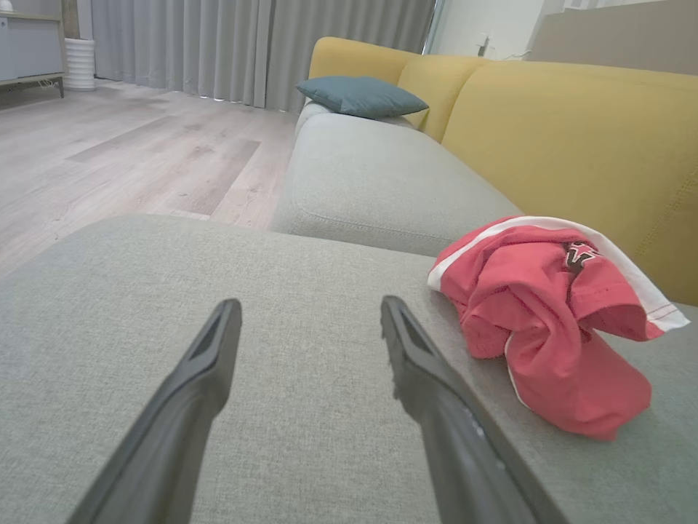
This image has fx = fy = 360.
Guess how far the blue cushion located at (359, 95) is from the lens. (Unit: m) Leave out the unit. 1.610
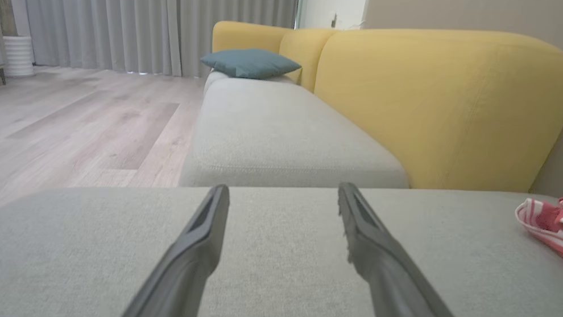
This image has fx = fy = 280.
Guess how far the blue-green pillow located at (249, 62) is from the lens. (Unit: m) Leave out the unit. 1.642
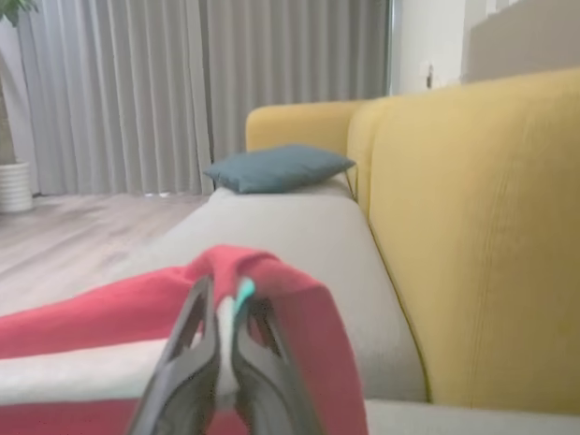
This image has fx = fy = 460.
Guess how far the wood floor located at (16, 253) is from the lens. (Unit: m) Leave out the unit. 2.208
